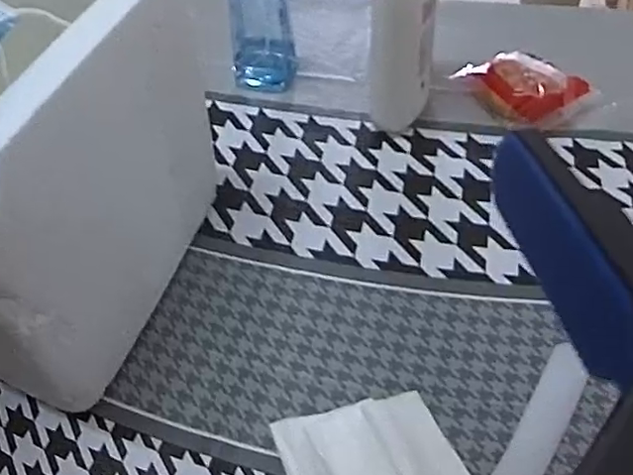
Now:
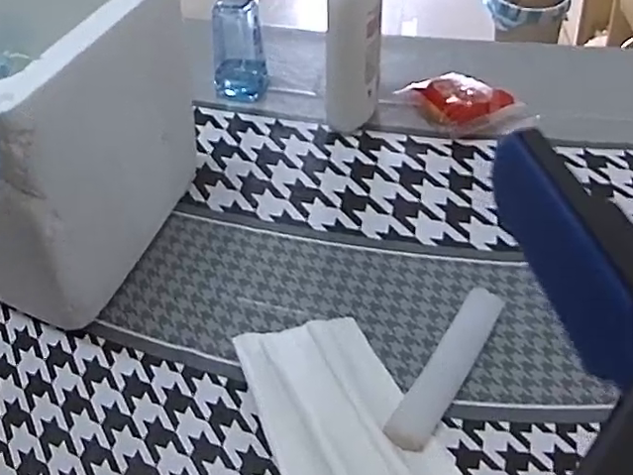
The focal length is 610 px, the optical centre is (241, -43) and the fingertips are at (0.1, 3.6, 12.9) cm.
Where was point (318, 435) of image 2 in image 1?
out of view
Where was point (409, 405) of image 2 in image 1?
out of view
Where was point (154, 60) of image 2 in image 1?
[155, 70]
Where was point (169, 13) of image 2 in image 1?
[173, 9]
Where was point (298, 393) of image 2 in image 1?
out of view
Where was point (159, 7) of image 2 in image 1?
[160, 5]
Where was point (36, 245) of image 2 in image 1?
[12, 345]
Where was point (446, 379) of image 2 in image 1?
[528, 466]
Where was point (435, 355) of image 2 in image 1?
[515, 435]
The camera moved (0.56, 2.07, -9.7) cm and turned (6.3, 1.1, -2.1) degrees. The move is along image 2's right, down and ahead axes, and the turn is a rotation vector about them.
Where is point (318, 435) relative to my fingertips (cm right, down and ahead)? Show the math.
In image 1: out of view, so can't triangulate
Depth: about 21.9 cm
Right of the camera: about 3.6 cm
Down from the camera: about 22.4 cm
From the fingertips = (right, down, depth) - fingertips = (3.6, 22.4, 21.9) - (0.1, 3.6, 12.9) = (3.5, 18.8, 9.0) cm
Is that point where the fingertips would close? no
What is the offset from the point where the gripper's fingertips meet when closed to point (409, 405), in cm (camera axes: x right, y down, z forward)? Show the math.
In image 1: out of view, so can't triangulate
Depth: about 22.7 cm
Right of the camera: about 8.1 cm
Down from the camera: about 21.6 cm
From the fingertips = (right, down, depth) - fingertips = (8.1, 21.6, 22.7) - (0.1, 3.6, 12.9) = (8.0, 18.0, 9.8) cm
Is that point where the fingertips would close? no
